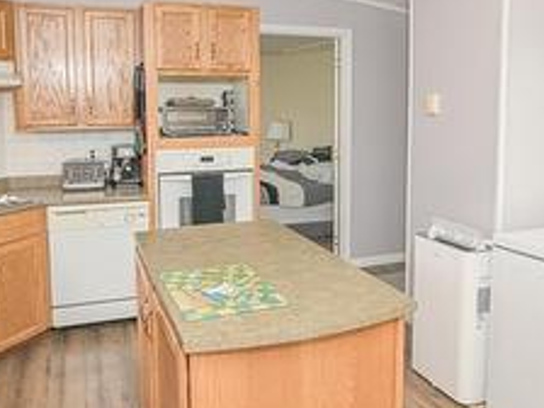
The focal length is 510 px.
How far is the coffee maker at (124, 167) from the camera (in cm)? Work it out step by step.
Edges: (124, 143), (124, 185)
Actual span ≈ 31.0 cm
Apparent span = 185 − 143 = 42 px
Distance = focal length × actual span / apparent span = 510 × 31.0 / 42 = 376.4 cm
